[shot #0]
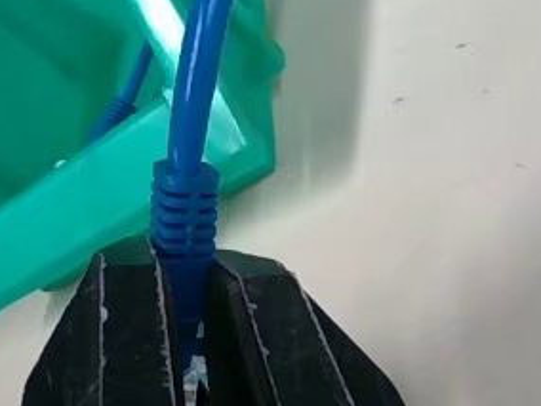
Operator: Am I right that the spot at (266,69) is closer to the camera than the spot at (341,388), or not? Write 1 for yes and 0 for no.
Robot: 0
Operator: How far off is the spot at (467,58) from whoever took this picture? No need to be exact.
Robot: ~8 inches.
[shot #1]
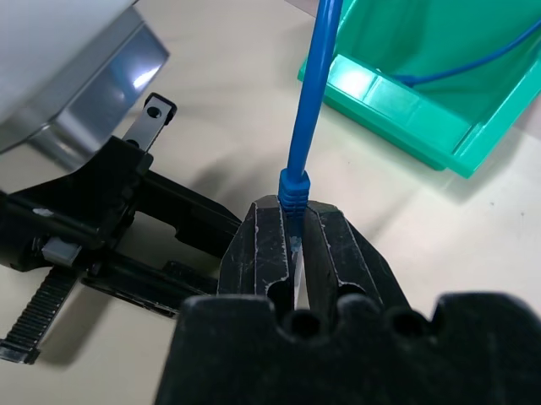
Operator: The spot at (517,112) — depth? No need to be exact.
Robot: ~7 inches.
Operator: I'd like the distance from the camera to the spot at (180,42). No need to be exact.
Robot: ~10 inches.
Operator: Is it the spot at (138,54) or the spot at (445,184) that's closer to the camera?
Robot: The spot at (138,54).
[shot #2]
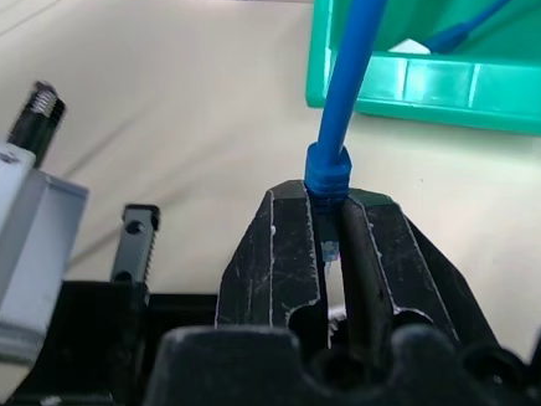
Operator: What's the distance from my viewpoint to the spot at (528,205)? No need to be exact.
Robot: ~8 inches.
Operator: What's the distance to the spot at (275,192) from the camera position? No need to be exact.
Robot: ~4 inches.
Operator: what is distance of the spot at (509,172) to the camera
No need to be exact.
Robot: ~8 inches.
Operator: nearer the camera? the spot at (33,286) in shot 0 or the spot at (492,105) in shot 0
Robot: The spot at (492,105) in shot 0.
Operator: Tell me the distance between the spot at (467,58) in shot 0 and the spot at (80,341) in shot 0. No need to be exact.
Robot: ~6 inches.
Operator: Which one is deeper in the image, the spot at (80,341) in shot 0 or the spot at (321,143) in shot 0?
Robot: The spot at (321,143) in shot 0.
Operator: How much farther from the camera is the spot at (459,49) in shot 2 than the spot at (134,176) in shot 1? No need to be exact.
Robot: 6 inches.
